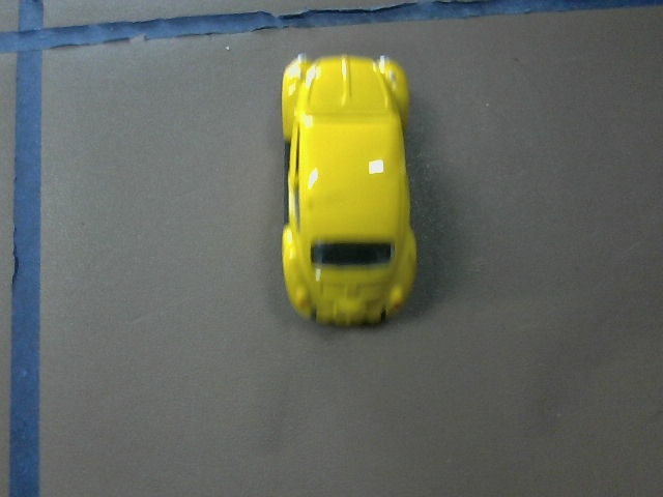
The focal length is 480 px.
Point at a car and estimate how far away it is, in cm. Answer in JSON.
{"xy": [348, 243], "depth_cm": 15.3}
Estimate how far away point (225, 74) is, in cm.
19.9
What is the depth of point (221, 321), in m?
0.176
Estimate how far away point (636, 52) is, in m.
0.210
